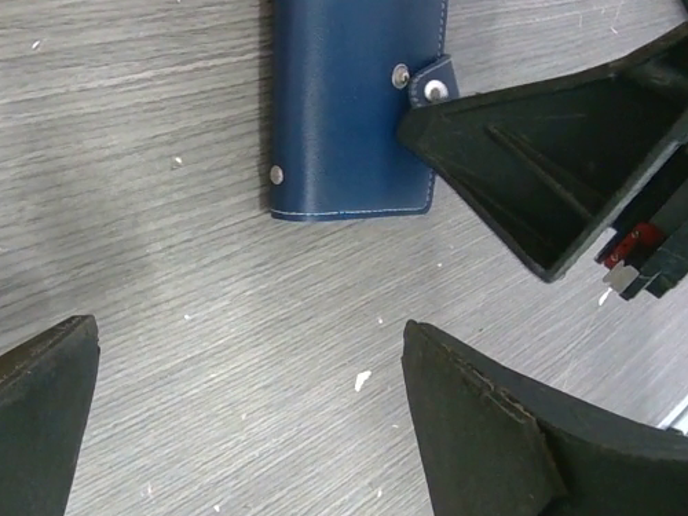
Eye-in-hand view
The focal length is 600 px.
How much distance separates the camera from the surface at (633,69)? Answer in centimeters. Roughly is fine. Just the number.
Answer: 17
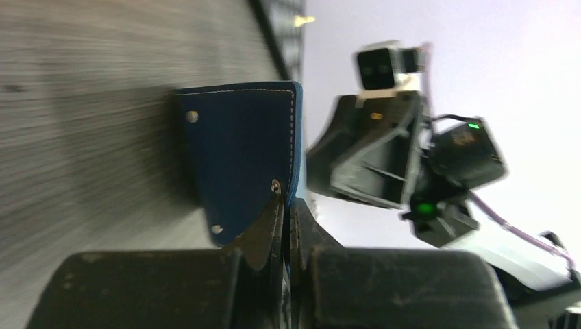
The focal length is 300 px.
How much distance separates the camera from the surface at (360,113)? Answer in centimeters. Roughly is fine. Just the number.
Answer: 28
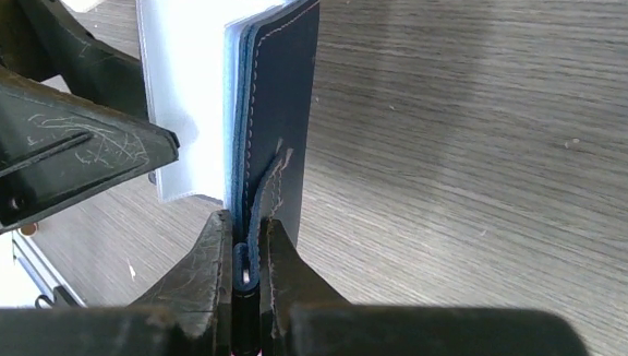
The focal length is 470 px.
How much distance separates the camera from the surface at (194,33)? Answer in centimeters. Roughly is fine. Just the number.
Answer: 17
